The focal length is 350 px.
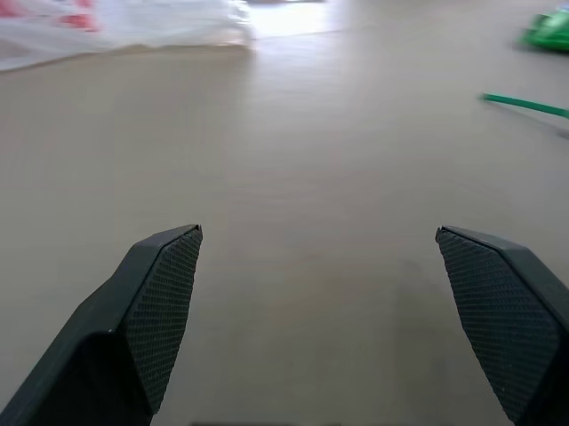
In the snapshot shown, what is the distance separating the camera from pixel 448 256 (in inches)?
3.91

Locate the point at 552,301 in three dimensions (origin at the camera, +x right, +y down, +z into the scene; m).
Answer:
(0.048, 0.016, 0.061)

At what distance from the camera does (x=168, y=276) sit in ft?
0.25

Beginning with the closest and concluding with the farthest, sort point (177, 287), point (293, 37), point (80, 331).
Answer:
point (80, 331) < point (177, 287) < point (293, 37)

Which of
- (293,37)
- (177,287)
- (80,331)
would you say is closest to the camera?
(80,331)

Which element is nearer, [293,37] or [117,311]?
[117,311]

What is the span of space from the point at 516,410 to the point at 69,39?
314mm

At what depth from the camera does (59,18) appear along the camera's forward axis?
0.25m

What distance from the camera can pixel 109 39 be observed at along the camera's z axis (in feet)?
0.82

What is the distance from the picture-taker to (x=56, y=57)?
24.5 centimetres

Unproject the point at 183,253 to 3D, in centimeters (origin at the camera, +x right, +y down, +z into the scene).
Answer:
(-2.5, 1.0, 8.8)

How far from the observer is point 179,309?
0.08 m

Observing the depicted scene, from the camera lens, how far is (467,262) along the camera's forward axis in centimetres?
8.8

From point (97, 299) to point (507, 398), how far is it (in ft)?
0.27

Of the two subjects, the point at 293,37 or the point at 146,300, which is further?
the point at 293,37

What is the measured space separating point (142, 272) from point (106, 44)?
0.814 feet

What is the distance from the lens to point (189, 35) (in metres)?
0.25

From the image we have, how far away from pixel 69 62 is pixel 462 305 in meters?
0.28

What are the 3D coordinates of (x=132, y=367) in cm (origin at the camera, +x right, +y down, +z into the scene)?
(-2.7, 2.7, 6.1)

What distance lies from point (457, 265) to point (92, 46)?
10.91 inches

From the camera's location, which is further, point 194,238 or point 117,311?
point 194,238

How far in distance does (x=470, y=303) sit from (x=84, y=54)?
288mm

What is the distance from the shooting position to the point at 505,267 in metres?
0.07
